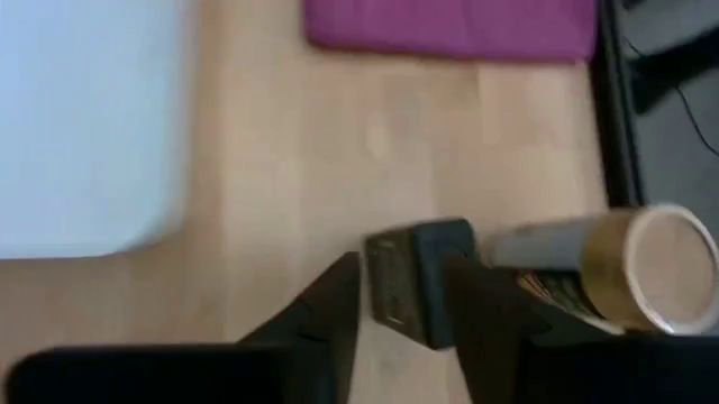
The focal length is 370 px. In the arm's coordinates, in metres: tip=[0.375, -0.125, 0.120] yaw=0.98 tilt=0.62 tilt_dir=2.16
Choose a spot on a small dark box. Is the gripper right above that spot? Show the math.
Small dark box: at (410, 282)
Going straight down, the gripper lands at: (324, 274)
Gap right in the image: about 0.028 m
Gap up in the image: about -0.004 m
Image right, in the arm's axes = (cos(yaw), sin(yaw)) = (cos(0.98), sin(0.98)) = (0.557, 0.830)
Image up, in the arm's axes = (-sin(yaw), cos(yaw)) = (-0.830, 0.557)
Move = gap right * image right + gap up * image up = 0.028 * (0.557, 0.830) + (-0.004) * (-0.830, 0.557) = (0.019, 0.021) m
New position = tip + move = (0.375, -0.125) + (0.019, 0.021) = (0.394, -0.104) m
Distance to move = sqrt(0.019^2 + 0.021^2) = 0.028 m
Lined up (within 0.02 m)? 0.028 >= 0.02, so no
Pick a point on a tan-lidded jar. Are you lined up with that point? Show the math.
Tan-lidded jar: at (607, 269)
Going straight down, the gripper lands at: (324, 274)
Gap right in the image: about 0.110 m
Gap up in the image: about 0.001 m
Image right, in the arm's axes = (cos(yaw), sin(yaw)) = (cos(0.98), sin(0.98)) = (0.557, 0.830)
Image up, in the arm's axes = (-sin(yaw), cos(yaw)) = (-0.830, 0.557)
Move = gap right * image right + gap up * image up = 0.110 * (0.557, 0.830) + 0.001 * (-0.830, 0.557) = (0.060, 0.092) m
New position = tip + move = (0.375, -0.125) + (0.060, 0.092) = (0.435, -0.033) m
Distance to move = sqrt(0.060^2 + 0.092^2) = 0.110 m
Lined up (within 0.02 m)? 0.110 >= 0.02, so no
